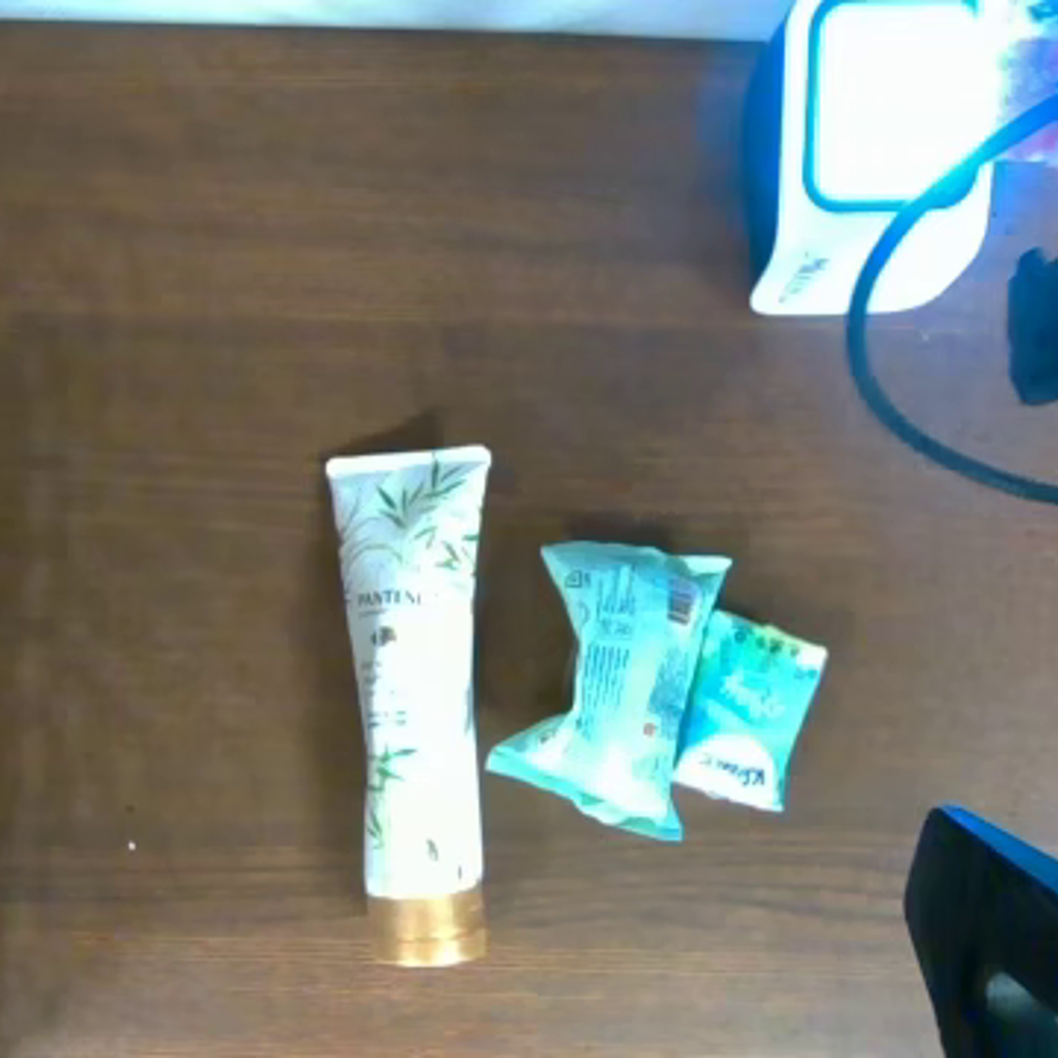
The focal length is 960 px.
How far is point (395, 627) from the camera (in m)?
0.39
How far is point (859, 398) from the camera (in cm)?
45.4
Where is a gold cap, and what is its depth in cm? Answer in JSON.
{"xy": [427, 930], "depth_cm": 37.7}
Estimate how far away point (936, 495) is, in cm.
44.8
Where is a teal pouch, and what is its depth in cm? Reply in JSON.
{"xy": [598, 750], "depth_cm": 38.3}
